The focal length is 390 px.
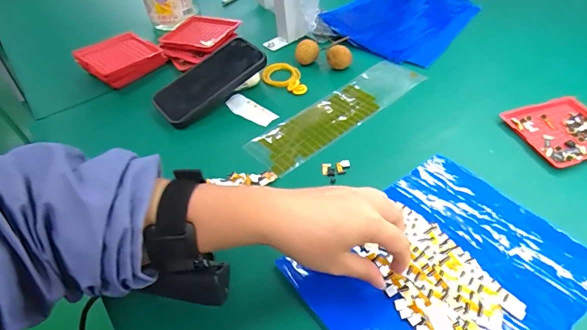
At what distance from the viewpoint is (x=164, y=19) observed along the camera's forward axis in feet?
2.231

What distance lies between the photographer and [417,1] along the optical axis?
73.6cm

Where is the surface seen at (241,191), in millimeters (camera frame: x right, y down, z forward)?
(-39, 20, 295)

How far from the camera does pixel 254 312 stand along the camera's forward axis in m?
0.341

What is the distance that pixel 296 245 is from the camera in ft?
0.926

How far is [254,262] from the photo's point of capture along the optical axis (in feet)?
1.175

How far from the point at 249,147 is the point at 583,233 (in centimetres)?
35.4

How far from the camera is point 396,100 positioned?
532 millimetres

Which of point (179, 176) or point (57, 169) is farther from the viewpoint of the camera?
point (179, 176)

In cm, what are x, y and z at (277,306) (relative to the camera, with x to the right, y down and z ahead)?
(-1.4, 12.5, 34.7)

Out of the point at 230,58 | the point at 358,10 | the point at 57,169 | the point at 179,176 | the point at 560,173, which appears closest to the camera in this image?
the point at 57,169

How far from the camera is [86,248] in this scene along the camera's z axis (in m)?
0.254

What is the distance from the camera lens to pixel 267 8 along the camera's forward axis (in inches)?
28.68

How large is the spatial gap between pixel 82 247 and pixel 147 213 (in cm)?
4.4

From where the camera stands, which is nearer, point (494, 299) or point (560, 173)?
point (494, 299)

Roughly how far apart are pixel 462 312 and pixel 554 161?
21.8 cm

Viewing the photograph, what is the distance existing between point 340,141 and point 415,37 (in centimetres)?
27.8

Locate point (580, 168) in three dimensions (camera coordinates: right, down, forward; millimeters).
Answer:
(304, 3, 416)

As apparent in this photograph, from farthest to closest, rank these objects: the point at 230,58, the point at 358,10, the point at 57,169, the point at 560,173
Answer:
the point at 358,10 → the point at 230,58 → the point at 560,173 → the point at 57,169

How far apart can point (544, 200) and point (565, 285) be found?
90 millimetres

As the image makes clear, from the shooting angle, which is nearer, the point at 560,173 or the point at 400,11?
the point at 560,173

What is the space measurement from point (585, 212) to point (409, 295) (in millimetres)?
198

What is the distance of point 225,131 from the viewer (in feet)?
1.659
